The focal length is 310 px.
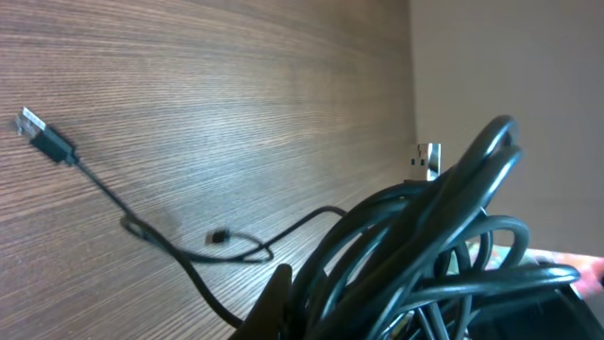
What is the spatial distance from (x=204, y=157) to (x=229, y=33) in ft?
0.444

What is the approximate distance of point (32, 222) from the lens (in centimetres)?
19.5

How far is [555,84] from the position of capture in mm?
695

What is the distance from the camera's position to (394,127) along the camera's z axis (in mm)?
729

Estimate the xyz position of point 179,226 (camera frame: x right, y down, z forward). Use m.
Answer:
(-0.113, 0.051, 0.280)

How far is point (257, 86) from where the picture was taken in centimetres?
35.8

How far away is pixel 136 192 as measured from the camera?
0.813ft

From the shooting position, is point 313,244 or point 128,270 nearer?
point 128,270

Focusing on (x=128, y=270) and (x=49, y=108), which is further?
(x=128, y=270)

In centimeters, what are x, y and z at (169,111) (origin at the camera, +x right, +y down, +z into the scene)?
(-11.8, -5.2, 27.0)

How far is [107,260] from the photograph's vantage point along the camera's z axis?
231mm

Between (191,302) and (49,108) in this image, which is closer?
(49,108)

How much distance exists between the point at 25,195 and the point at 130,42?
13.4 centimetres

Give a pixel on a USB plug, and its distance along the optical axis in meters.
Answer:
(40, 135), 0.197 meters

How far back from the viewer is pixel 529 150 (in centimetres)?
74.7

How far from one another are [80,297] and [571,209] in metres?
0.954

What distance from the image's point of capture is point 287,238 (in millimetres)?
408

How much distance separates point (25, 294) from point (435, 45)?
90.6 cm
